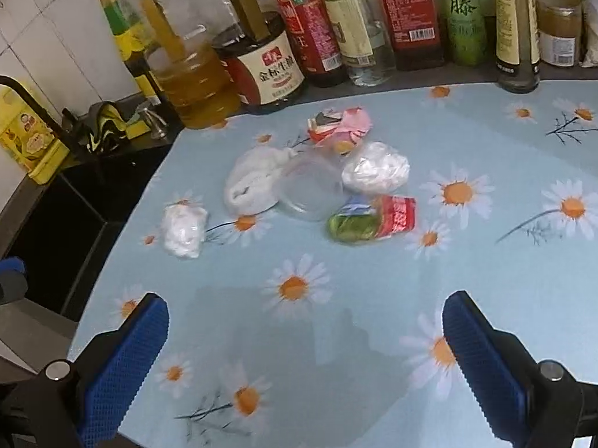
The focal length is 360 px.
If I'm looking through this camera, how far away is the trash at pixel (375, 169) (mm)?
Somewhere near 282 millimeters.
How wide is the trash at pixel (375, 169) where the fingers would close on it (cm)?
About 5.5 centimeters, judging by the image.
